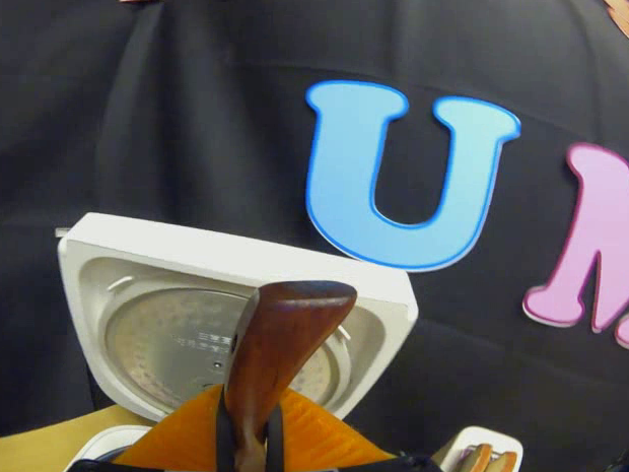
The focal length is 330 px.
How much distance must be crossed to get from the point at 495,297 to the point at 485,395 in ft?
0.664

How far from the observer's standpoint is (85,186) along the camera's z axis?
67.2 cm

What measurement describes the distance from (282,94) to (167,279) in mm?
494

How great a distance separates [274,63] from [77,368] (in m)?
1.043

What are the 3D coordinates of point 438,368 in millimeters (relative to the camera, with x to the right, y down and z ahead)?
(226, 253, 494)

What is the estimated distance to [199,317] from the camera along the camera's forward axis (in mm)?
187

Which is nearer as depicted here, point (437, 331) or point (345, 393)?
point (345, 393)

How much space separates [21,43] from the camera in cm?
36.6

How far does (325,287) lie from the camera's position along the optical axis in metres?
0.100

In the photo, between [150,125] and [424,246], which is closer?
[424,246]

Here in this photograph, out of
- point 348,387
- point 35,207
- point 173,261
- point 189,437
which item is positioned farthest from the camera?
point 35,207

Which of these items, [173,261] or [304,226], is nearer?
[173,261]

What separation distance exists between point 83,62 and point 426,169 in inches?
31.62

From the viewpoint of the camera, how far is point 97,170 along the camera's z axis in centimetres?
66.3

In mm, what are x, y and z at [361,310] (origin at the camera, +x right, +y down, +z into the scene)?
(28, 47, 181)

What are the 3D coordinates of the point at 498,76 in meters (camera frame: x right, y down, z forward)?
(0.320, -0.286, 0.413)

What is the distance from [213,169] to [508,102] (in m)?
0.554

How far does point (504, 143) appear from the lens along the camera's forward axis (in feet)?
1.396

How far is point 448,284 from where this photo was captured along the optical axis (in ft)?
1.584

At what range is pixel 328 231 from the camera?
528 mm

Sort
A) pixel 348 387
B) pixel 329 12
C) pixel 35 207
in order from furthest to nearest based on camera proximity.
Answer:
1. pixel 35 207
2. pixel 329 12
3. pixel 348 387

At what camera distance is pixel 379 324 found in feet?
0.597

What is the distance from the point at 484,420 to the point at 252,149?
72.2 cm
